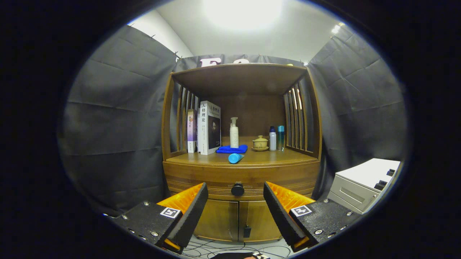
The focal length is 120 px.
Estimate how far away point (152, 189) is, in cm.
71.4
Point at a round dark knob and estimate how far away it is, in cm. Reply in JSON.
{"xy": [237, 190], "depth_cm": 28.2}
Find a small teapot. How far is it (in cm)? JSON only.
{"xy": [260, 142], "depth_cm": 55.5}
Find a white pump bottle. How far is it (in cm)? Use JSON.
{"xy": [234, 128], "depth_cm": 59.2}
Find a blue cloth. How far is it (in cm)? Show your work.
Position in the image: (224, 149)
Edge pixels: (218, 149), (247, 149)
Size in the image = 247 - 218 = 29 px
Real size ≈ 13.8 cm
Distance = focal length * real size / size in the image = 120 * 13.8 / 29 = 57.1 cm
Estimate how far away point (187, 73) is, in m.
0.38
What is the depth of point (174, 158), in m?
0.40
